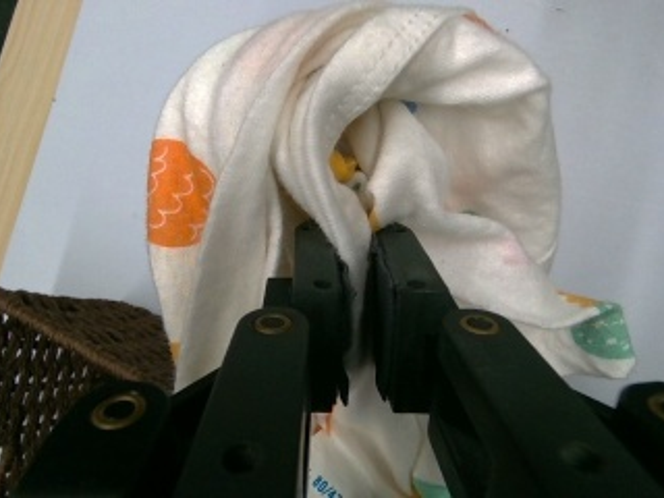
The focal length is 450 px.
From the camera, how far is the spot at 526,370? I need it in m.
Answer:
0.063
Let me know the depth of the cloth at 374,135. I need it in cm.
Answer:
12.3
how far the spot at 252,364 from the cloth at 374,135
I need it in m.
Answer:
0.079
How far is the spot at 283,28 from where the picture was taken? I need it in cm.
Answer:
11.2
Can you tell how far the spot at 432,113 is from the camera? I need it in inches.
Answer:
5.1
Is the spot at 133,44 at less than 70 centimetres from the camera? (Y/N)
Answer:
Y
